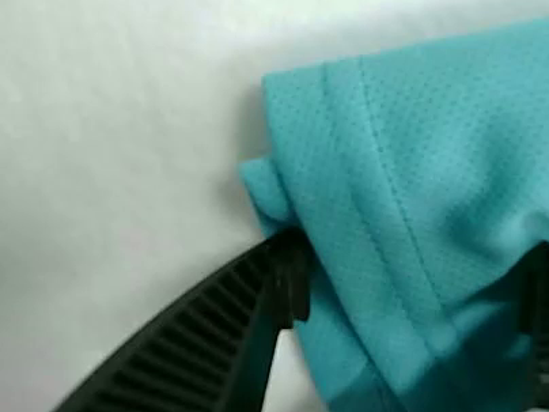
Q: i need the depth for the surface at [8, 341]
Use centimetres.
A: roughly 14.4 centimetres
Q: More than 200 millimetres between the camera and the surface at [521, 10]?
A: no
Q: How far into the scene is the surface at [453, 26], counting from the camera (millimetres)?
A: roughly 111 millimetres
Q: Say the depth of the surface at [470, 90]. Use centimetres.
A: roughly 9.5 centimetres
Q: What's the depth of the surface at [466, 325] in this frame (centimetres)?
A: roughly 11.5 centimetres
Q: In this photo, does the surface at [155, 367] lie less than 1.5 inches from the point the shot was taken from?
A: no
